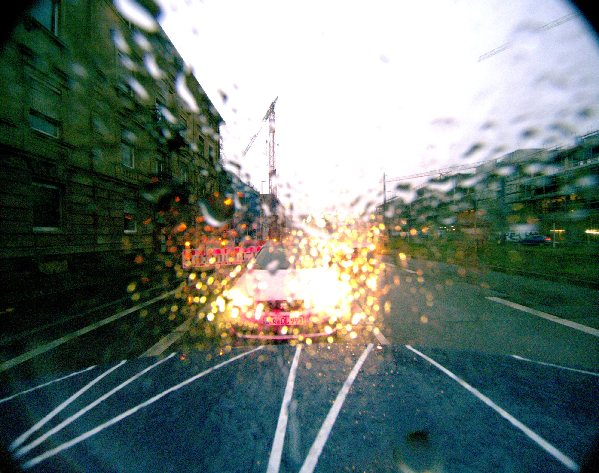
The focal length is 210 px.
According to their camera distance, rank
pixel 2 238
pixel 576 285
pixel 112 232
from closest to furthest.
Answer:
pixel 576 285, pixel 2 238, pixel 112 232

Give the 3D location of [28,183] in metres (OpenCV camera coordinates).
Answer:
(-9.48, -1.92, 7.33)

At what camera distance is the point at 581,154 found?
37362 mm

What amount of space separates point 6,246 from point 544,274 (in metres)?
17.8

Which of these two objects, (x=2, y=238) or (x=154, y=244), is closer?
(x=2, y=238)

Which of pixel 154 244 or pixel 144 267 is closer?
pixel 144 267

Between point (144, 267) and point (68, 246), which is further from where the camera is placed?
point (144, 267)

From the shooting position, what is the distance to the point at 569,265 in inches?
409

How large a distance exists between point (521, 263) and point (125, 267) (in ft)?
66.2

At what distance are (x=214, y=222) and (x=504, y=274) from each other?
22.9 metres

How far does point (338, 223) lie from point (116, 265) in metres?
56.3

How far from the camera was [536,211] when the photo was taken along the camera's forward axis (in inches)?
1747

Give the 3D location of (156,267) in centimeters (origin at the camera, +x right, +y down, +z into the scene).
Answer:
(-748, 150, 1090)

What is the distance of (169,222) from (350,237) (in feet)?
43.4

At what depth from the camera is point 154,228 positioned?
1434 cm

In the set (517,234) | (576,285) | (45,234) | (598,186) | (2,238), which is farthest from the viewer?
(517,234)

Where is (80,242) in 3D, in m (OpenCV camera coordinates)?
(-9.39, 0.14, 8.97)

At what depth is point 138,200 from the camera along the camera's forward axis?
1211 cm

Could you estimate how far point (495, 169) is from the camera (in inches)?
1918

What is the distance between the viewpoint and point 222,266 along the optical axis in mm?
10978

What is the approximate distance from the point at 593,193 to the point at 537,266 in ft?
158

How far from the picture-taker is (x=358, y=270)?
1009cm

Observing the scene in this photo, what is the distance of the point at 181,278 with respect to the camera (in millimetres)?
9515
